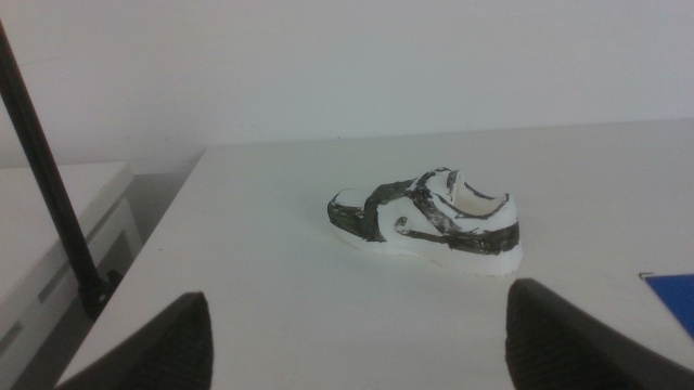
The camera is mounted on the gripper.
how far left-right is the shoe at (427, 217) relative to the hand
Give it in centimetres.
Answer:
right 6 centimetres
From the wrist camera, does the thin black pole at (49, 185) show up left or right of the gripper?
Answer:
left
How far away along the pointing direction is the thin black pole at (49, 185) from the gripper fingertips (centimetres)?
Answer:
roughly 28 centimetres
